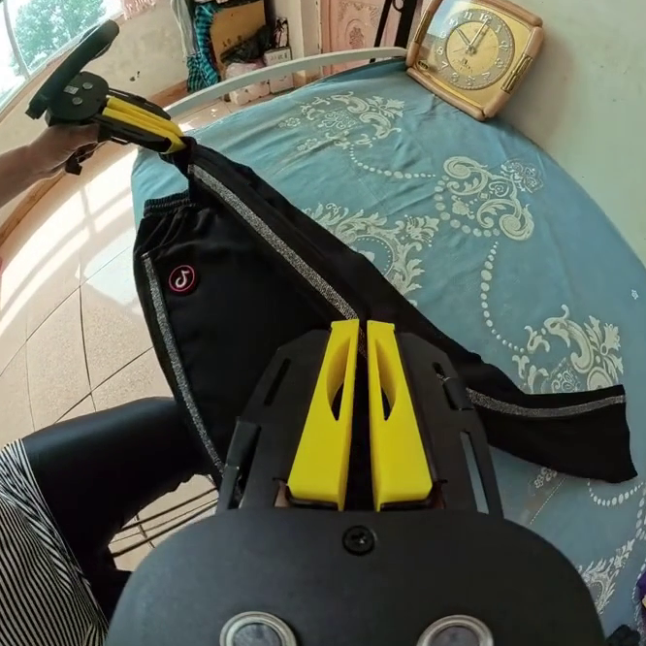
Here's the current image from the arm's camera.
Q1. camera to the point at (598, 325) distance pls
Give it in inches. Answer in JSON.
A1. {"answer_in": 13.8}

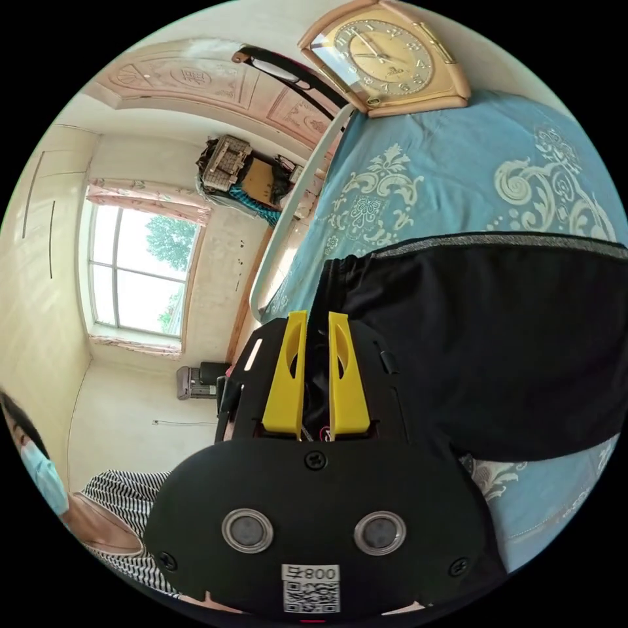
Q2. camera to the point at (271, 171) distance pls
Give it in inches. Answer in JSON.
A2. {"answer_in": 57.9}

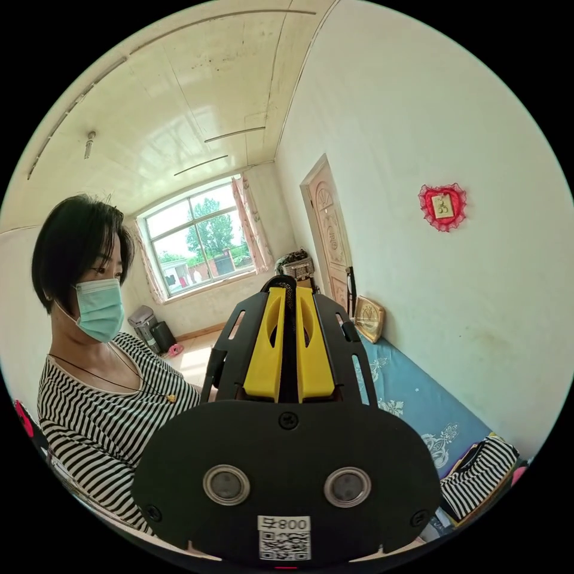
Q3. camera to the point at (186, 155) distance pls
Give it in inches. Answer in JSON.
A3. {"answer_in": 68.9}

